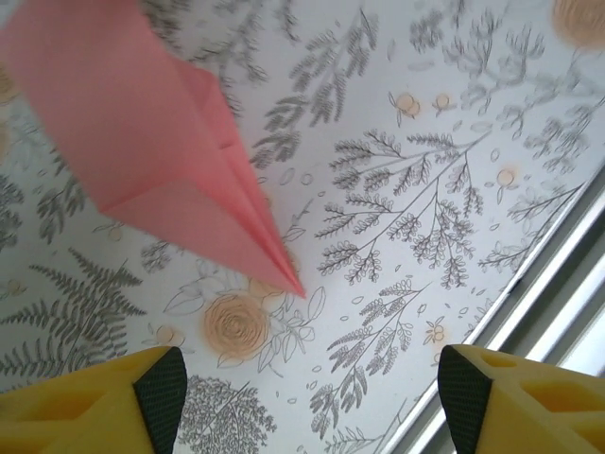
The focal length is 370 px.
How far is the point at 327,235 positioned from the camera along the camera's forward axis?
212 mm

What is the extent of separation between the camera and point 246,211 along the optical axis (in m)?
0.207

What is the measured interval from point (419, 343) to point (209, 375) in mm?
126

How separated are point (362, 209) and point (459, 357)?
0.440 ft

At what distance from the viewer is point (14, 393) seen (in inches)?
2.69

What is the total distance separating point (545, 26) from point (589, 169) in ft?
0.266

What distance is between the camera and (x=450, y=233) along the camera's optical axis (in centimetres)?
20.7

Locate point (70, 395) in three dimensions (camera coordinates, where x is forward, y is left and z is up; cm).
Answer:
(7.1, 4.6, -3.3)

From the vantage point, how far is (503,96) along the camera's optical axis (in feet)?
0.659

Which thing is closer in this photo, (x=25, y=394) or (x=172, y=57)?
(x=25, y=394)

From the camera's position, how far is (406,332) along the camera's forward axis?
8.34 inches

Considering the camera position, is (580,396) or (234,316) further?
(234,316)

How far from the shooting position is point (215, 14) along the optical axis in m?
0.208

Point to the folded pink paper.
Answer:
[141,142]

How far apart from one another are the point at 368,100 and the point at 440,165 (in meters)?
0.054

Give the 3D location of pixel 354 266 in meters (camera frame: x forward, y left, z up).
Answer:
(0.212, -0.028, -0.022)

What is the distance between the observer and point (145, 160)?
0.675 feet

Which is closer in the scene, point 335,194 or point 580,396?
point 580,396
